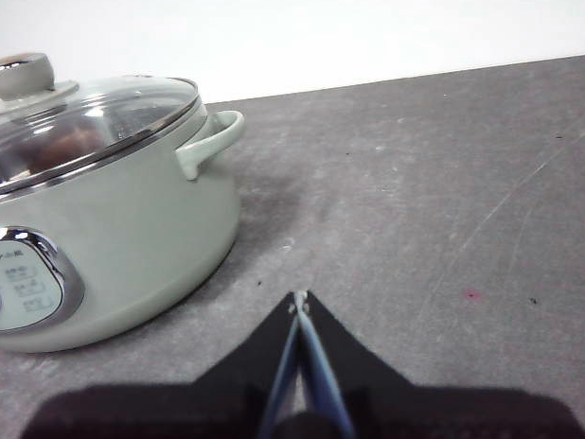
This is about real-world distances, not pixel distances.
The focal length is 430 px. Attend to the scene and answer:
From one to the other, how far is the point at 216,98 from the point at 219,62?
7.3cm

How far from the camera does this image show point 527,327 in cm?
25.6

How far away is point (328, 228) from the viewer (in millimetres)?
393

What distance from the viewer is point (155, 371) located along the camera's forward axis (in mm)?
292

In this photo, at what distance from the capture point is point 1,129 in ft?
1.036

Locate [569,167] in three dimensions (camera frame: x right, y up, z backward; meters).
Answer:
(0.255, 0.048, -0.391)

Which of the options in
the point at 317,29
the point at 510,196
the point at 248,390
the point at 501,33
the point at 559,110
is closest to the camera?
the point at 248,390

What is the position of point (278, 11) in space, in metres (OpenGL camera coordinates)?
(-0.023, 0.355, -0.733)

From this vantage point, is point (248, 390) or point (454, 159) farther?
point (454, 159)

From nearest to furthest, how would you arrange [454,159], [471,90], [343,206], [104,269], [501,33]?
1. [104,269]
2. [343,206]
3. [454,159]
4. [471,90]
5. [501,33]

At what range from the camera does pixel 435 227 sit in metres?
0.359

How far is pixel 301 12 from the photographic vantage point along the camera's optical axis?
0.722 m

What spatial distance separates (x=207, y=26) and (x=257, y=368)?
806 mm

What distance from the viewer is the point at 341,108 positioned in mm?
668

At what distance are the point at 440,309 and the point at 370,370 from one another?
0.218 meters

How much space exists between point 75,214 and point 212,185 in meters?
0.101

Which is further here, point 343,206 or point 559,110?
point 559,110

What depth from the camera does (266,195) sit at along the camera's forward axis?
1.563ft

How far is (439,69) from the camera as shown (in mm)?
712

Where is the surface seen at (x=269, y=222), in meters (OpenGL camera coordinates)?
(-0.023, -0.003, -0.425)

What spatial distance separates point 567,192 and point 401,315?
0.643 feet

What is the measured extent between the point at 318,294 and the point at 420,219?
121mm

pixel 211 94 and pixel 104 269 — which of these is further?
pixel 211 94
